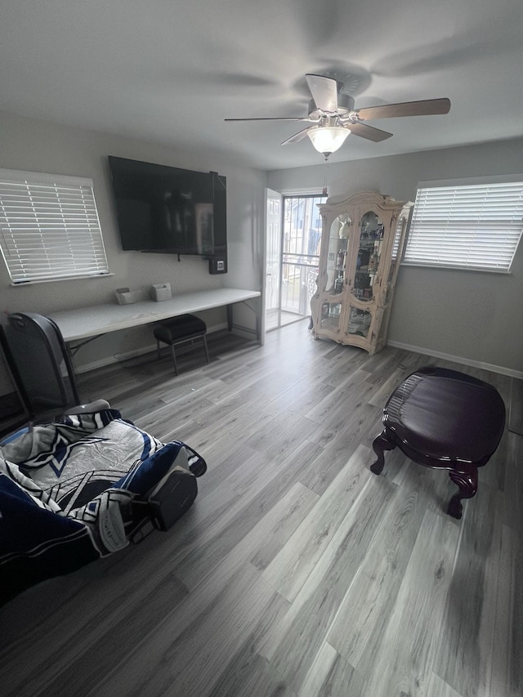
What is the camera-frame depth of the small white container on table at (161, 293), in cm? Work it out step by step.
Opposite edges: (150, 292), (172, 293)
Physical size across the view ≈ 25.0 cm
Apparent size = √((172 - 150)² + (293 - 292)²) = 22 px
Focal length ≈ 280 px
Depth = focal length · physical size / apparent size = 280 · 25.0 / 22 = 318.2 cm
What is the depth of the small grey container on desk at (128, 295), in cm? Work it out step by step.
Opposite edges: (115, 296), (138, 296)
Physical size across the view ≈ 25.3 cm
Apparent size = 138 - 115 = 23 px
Depth = focal length · physical size / apparent size = 280 · 25.3 / 23 = 308.0 cm
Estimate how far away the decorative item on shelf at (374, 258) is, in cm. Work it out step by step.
Opposite edges: (375, 246), (370, 273)
Physical size across the view ≈ 34.2 cm
Apparent size = √((375 - 370)² + (273 - 246)²) = 27 px
Depth = focal length · physical size / apparent size = 280 · 34.2 / 27 = 354.7 cm
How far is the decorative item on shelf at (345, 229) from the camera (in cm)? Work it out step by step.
Opposite edges: (346, 218), (343, 239)
Physical size across the view ≈ 26.6 cm
Apparent size = √((346 - 343)² + (239 - 218)²) = 21 px
Depth = focal length · physical size / apparent size = 280 · 26.6 / 21 = 354.7 cm
